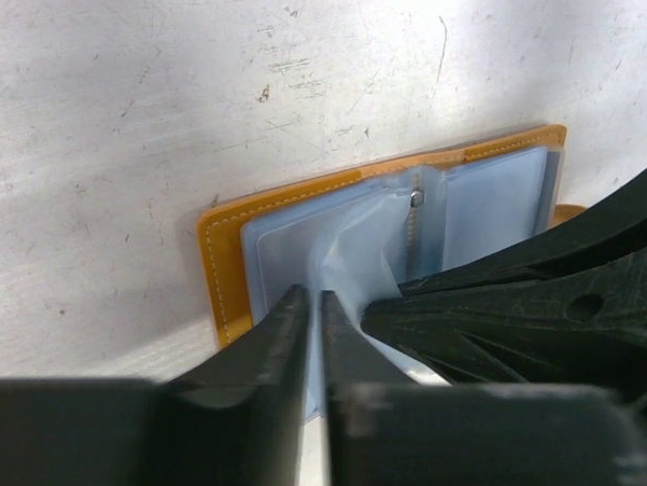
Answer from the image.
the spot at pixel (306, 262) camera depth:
16 centimeters
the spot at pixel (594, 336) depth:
12 centimeters
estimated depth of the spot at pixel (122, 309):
14 centimeters
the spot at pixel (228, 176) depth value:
14 centimeters
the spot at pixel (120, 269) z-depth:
13 centimeters
